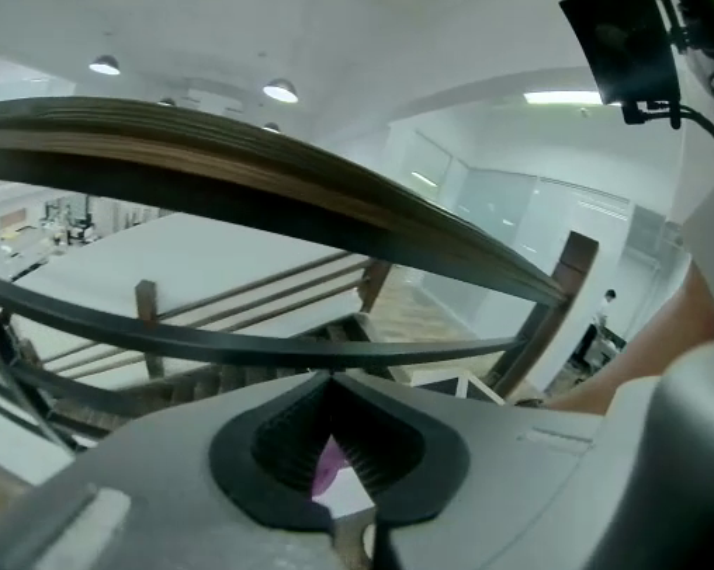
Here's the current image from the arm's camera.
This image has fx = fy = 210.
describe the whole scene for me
The view looks past a dark gripper toward a staircase with wooden posts and rails, inside a bright white interior. Glass partitions and a person in a light top are on the right, and a cluttered work area is visible on the far left. Round lamps hang from the ceiling, and something pink shows through the gap in the gripper.
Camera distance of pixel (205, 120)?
9.5cm
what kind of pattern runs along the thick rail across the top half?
Lengthwise wood-grain streaks
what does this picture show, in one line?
A wide-angle gripper view of a stairwell with wooden railings in a bright, white-walled office-like space.
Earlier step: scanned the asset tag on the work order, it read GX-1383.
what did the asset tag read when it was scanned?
The asset tag read GX-1383.
